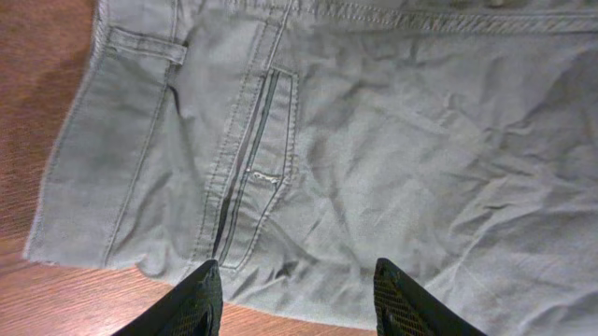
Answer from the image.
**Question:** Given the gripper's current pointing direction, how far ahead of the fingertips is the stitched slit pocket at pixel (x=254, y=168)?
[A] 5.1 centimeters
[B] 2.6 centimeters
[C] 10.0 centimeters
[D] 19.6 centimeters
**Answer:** C

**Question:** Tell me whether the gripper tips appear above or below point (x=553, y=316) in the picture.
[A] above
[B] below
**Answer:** A

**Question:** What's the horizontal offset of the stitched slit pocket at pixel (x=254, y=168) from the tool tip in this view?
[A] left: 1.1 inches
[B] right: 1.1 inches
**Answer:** A

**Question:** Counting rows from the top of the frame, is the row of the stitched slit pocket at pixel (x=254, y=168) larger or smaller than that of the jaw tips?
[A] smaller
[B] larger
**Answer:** A

